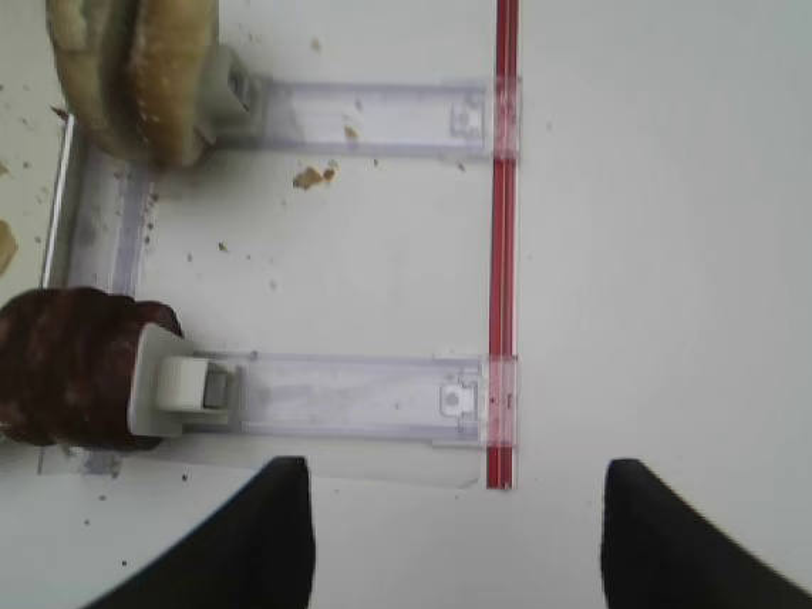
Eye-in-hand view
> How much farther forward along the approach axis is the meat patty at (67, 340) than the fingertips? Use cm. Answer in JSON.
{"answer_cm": 11.8}
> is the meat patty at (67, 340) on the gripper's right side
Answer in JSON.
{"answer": false}
